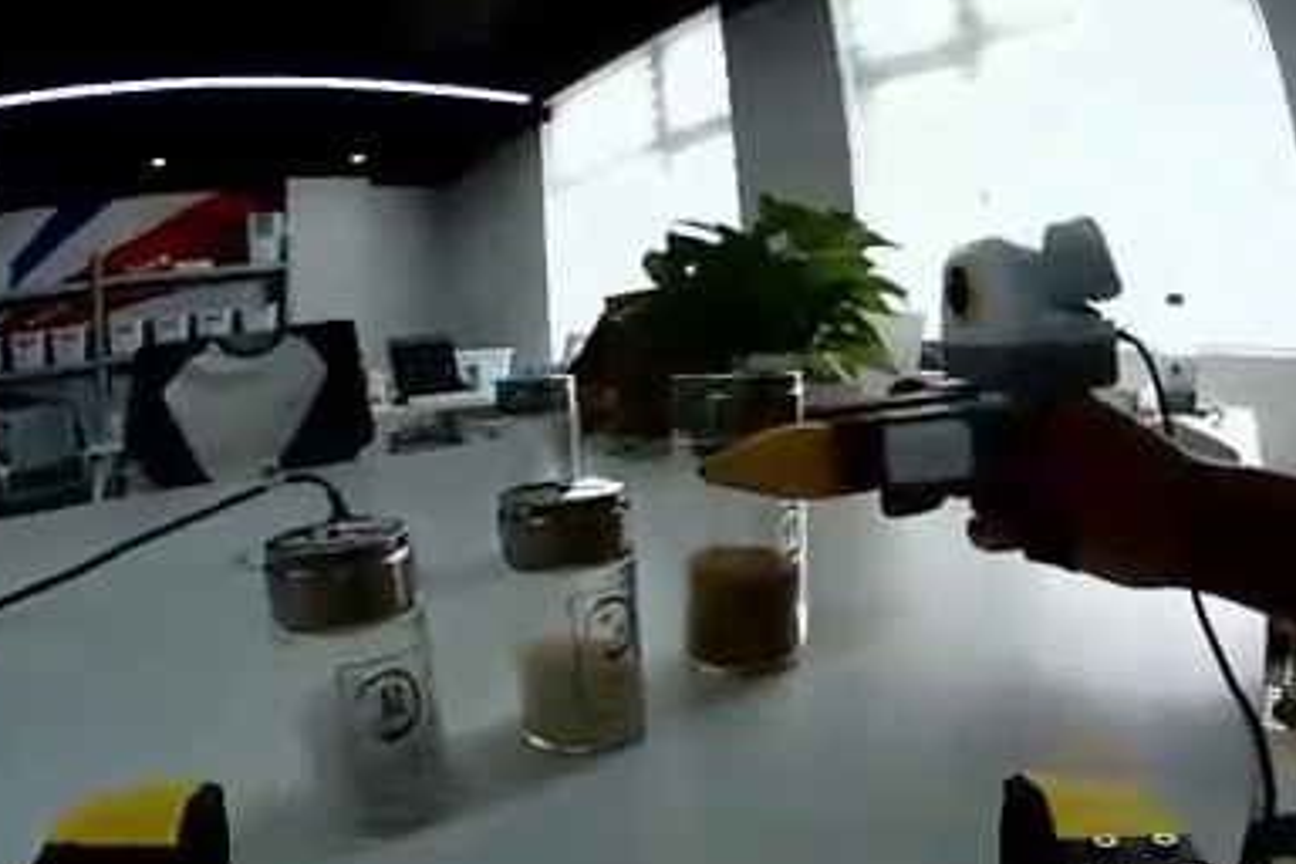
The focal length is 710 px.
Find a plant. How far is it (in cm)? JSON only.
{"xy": [788, 288], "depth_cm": 91.6}
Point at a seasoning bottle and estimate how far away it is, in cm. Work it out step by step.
Pixel: (565, 531)
Endpoints: (516, 622), (637, 612)
Apparent size = √((637 - 516)² + (622 - 612)²) = 121 px
True size ≈ 3.9 cm
Depth = focal length · true size / apparent size = 710 · 3.9 / 121 = 22.9 cm
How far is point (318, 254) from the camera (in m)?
4.72
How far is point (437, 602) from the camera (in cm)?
39.7
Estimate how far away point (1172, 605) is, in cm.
28.2
